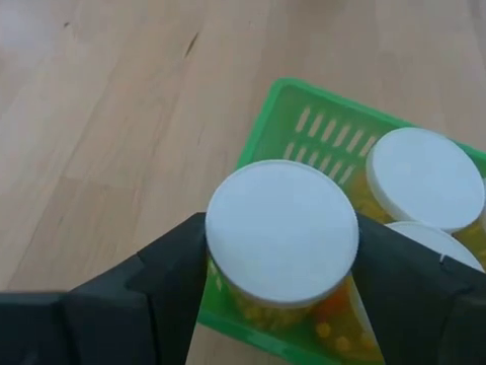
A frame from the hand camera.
measured depth of the basket at (318, 130) - 16.5 cm
the white cap at (281, 219) measured width - 4.4 cm
